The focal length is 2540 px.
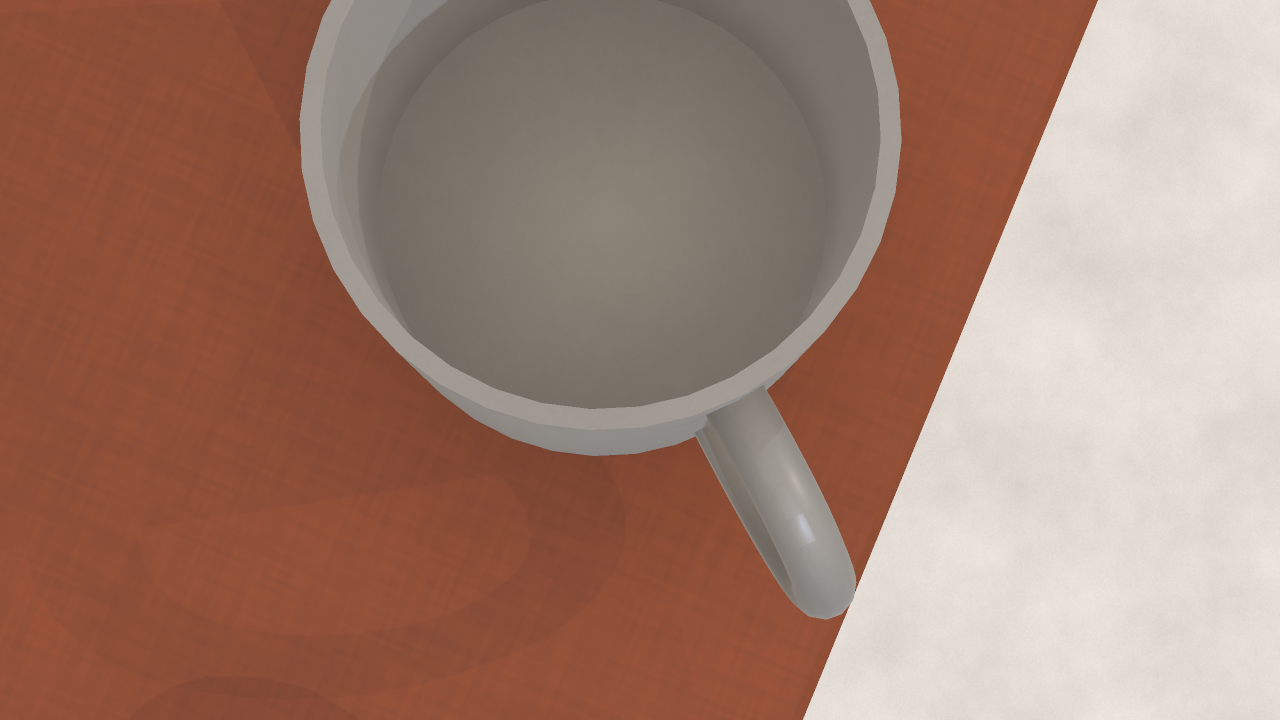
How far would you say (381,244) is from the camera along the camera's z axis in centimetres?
45.6

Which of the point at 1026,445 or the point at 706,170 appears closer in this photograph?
the point at 706,170

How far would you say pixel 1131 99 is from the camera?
46.98 inches

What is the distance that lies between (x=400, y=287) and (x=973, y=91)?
0.110 metres

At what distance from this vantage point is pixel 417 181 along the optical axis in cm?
45.7

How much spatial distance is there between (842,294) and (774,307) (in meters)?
0.092

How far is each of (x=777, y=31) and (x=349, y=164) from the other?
0.077 meters

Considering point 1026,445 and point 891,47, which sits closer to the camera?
point 891,47

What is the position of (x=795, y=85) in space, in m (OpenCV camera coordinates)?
(0.027, -0.048, 0.448)

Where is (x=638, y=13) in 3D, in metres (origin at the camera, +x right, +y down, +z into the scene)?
(0.000, -0.063, 0.459)

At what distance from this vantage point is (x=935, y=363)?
0.459 m

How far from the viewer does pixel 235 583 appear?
455mm

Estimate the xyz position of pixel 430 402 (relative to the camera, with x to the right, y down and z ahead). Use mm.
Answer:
(-38, 8, 458)

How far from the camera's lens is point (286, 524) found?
456 millimetres

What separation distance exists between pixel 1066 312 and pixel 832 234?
30.11 inches

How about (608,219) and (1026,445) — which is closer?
(608,219)

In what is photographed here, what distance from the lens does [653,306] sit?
1.494ft

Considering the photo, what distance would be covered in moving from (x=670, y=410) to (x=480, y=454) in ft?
0.330

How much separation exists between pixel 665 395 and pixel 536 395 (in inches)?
0.91

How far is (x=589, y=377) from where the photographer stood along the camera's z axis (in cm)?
45.4

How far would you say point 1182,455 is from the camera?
3.874 feet
